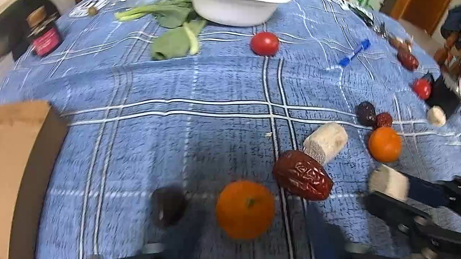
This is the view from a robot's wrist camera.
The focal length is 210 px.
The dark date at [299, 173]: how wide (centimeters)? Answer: 2.8 cm
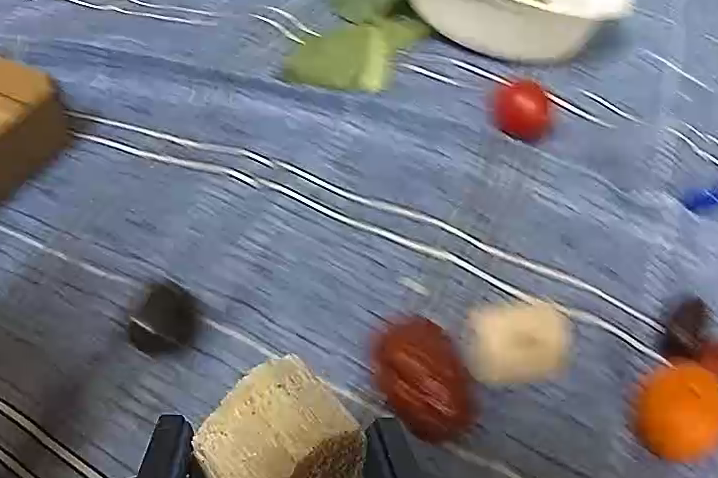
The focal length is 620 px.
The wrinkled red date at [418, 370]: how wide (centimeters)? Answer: 2.7 cm
